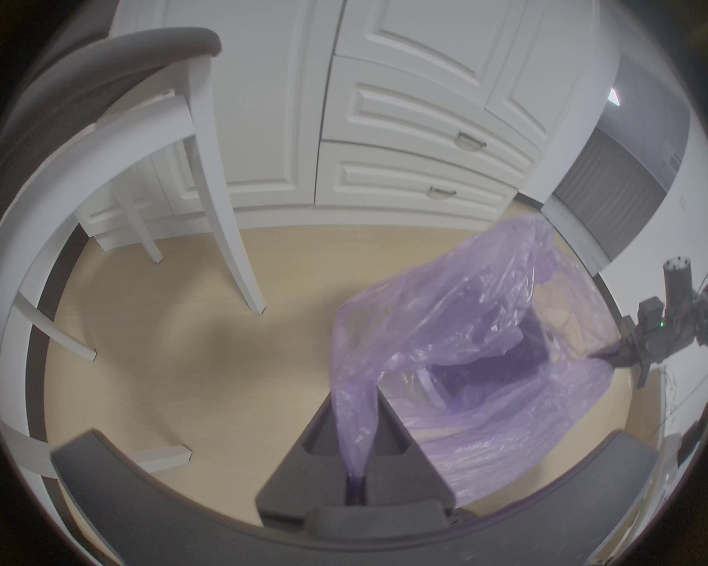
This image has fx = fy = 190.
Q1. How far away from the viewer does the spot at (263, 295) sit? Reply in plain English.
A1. The spot at (263, 295) sits 41.3cm from the camera.

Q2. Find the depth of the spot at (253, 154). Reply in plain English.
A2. In this image, the depth of the spot at (253, 154) is roughly 34.5cm.

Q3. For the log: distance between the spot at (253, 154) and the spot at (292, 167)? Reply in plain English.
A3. Taking depth into account, the spot at (253, 154) and the spot at (292, 167) are 9.6cm apart.

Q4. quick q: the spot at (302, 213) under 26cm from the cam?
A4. no

